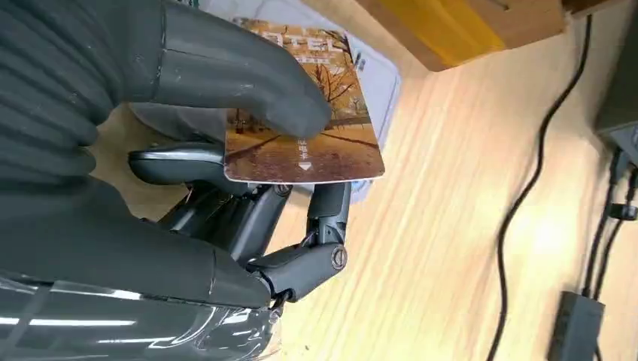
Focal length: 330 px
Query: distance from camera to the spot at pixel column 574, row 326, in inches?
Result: Approximately 12.1 in.
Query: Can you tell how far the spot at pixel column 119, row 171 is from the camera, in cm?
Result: Roughly 15.1 cm from the viewpoint.
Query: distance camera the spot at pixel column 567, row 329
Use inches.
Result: The spot at pixel column 567, row 329 sits about 12.0 in away.
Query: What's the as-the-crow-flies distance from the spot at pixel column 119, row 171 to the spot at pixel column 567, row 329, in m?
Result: approx 0.390 m
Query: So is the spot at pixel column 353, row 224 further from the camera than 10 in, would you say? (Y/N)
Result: N.
